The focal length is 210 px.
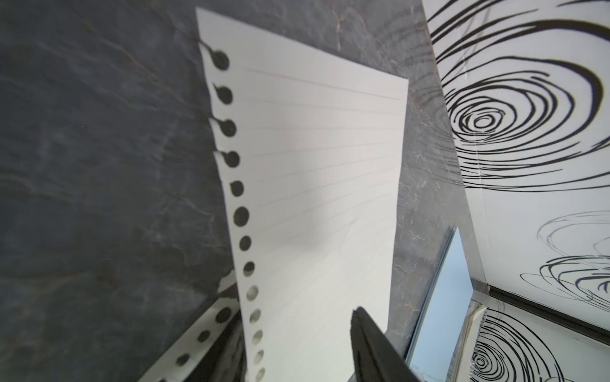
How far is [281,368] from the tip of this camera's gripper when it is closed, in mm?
43

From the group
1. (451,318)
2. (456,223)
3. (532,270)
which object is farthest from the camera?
(532,270)

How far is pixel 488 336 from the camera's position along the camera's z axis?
0.707 meters

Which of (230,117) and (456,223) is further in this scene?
(456,223)

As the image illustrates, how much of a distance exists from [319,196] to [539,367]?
96.3 cm

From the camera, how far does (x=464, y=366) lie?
553 millimetres

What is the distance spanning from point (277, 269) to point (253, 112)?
0.066 meters

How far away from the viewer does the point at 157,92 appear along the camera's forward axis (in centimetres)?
6.3

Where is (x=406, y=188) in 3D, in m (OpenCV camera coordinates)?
(0.089, -0.004, 0.182)

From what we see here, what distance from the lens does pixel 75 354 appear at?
61 millimetres

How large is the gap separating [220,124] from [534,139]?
0.340m

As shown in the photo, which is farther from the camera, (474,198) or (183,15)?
(474,198)

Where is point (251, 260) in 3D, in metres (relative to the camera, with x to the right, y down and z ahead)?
(-0.022, 0.027, 0.091)

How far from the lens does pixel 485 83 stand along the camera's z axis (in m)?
0.216

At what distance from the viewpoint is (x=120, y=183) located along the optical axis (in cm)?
6.1

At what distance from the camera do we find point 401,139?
162 mm

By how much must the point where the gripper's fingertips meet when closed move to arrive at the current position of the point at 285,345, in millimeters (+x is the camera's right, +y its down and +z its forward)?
(-10, 25, 18)

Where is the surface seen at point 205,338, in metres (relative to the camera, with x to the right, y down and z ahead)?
(-0.039, 0.054, 0.084)

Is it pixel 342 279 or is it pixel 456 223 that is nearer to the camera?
pixel 342 279

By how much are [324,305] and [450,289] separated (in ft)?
0.973

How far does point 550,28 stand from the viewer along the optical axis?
16.4cm

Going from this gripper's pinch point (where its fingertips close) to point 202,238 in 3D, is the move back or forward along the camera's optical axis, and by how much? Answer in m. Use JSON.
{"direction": "back", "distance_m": 0.017}

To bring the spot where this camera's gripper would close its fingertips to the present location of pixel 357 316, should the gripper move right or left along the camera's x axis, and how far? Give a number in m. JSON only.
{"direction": "right", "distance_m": 0.022}

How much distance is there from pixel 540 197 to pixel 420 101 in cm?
29.5

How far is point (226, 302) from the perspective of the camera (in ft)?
0.286

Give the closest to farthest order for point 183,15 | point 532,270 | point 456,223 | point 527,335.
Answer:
point 183,15, point 456,223, point 532,270, point 527,335

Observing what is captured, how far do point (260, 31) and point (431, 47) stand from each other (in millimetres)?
159
